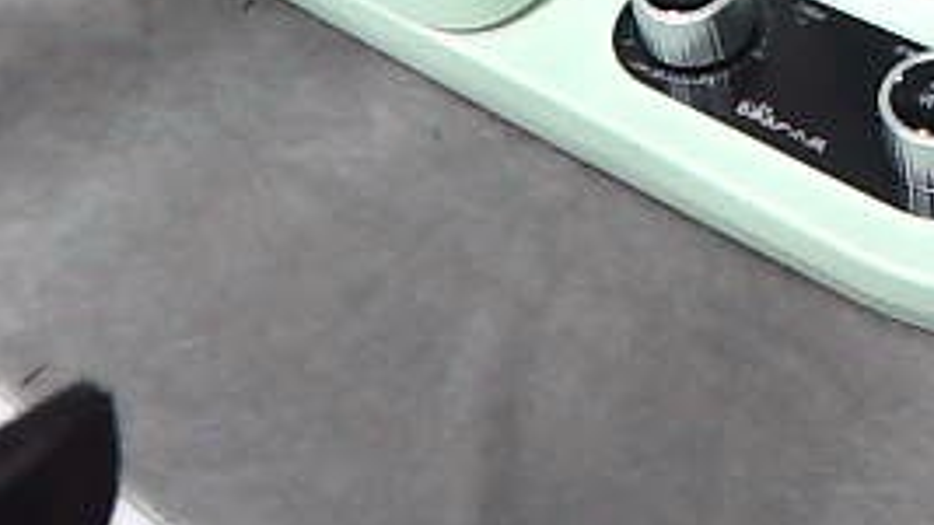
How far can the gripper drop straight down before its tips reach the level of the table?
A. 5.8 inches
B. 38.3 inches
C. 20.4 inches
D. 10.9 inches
D
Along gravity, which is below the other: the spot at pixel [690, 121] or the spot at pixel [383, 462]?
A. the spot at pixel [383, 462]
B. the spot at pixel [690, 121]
A
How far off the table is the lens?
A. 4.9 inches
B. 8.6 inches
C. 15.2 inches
C
